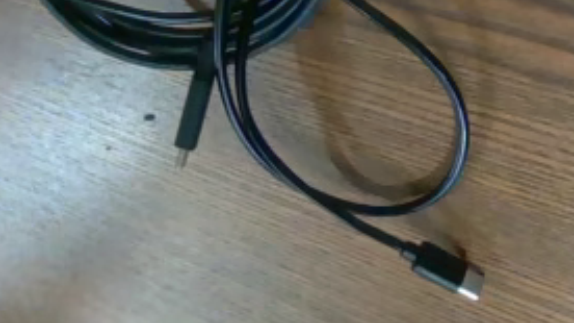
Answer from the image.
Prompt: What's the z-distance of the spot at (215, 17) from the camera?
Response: 209 mm.

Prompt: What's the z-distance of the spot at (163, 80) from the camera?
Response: 253 mm.

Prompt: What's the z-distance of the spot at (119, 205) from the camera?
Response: 289 mm.

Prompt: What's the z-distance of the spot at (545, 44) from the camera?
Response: 177 mm.

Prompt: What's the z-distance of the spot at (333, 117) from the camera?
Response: 219 mm.

